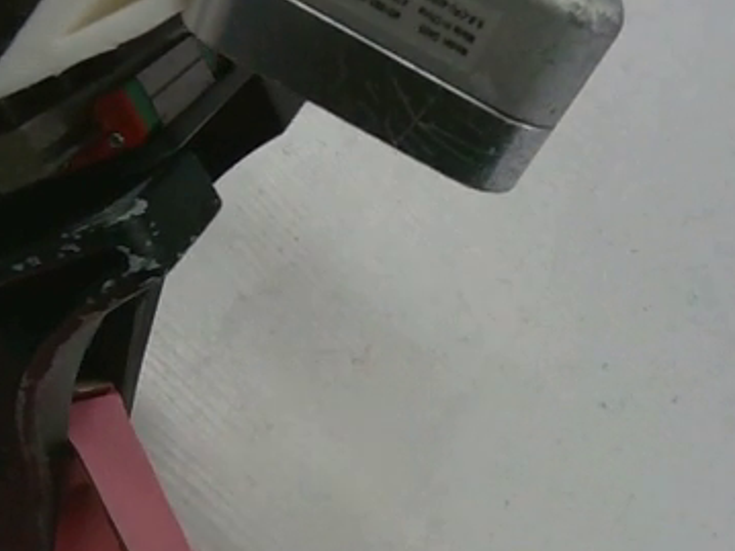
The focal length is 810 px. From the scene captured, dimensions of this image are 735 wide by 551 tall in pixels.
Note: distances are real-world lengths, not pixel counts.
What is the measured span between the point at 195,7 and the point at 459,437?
247mm

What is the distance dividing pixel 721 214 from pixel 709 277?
0.039m

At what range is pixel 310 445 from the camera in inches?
11.17

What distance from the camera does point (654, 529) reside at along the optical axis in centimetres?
32.3

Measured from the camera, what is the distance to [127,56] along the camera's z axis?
0.325 feet

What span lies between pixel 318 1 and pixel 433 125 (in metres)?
0.017

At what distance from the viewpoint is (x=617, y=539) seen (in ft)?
1.035

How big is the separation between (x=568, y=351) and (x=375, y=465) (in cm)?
10.1

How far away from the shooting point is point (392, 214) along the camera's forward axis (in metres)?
0.329

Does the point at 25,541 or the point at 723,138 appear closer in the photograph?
the point at 25,541

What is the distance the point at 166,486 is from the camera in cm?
26.2

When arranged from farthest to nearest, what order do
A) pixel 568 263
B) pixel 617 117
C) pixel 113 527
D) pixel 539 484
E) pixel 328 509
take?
1. pixel 617 117
2. pixel 568 263
3. pixel 539 484
4. pixel 328 509
5. pixel 113 527

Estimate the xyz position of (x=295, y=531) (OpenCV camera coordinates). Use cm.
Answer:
(-2.4, 8.7, 27.2)

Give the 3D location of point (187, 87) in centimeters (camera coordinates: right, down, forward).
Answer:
(-2.5, -2.6, 11.0)

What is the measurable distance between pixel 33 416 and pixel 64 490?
0.035 metres

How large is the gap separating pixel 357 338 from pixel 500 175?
22.5cm

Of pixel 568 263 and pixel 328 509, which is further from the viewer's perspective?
pixel 568 263

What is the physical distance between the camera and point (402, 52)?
3.10 inches

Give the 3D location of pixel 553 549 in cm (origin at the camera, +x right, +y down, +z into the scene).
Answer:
(7.0, 10.4, 30.4)

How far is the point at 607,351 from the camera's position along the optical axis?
345 mm

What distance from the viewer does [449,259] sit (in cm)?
33.2

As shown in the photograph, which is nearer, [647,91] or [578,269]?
[578,269]

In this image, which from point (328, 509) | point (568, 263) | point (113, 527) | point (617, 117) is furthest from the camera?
point (617, 117)
